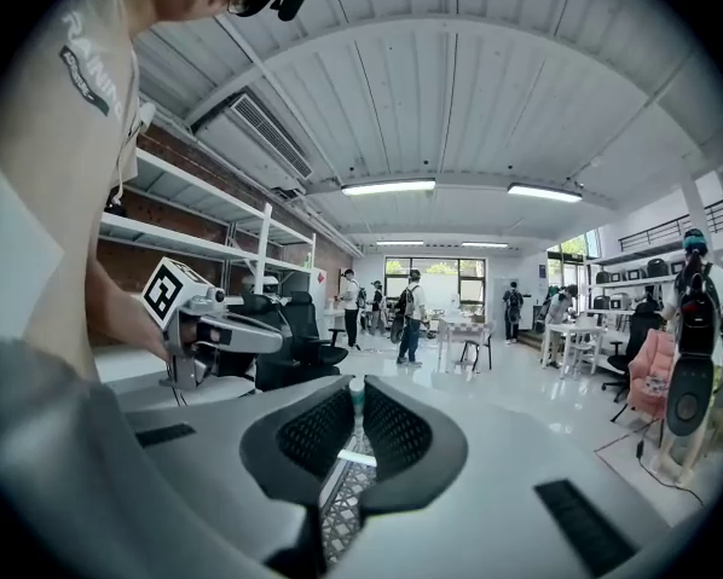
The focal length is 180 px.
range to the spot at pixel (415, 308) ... 112.9 in
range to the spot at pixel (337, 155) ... 81.8 in
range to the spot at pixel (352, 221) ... 169.4 in
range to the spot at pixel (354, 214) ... 152.1 in
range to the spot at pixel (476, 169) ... 78.5 in
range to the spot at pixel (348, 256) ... 215.2 in
